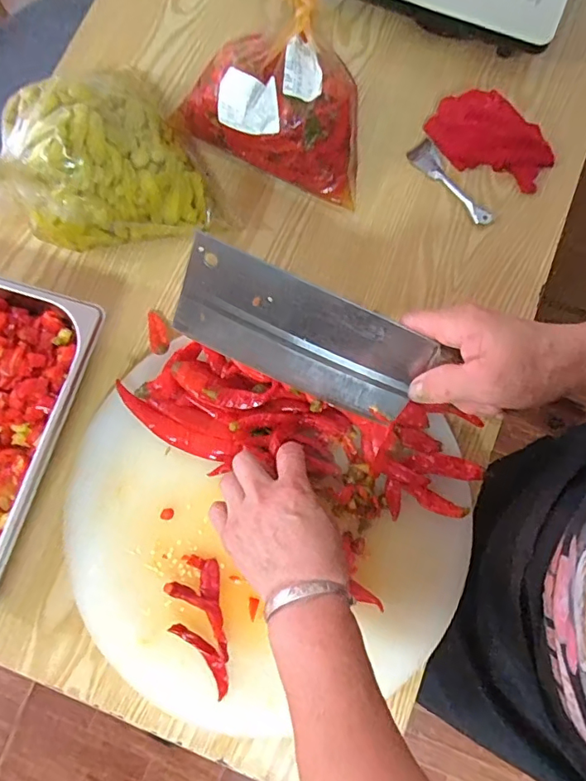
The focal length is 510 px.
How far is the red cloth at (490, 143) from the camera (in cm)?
56.2
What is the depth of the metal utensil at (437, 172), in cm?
55.6
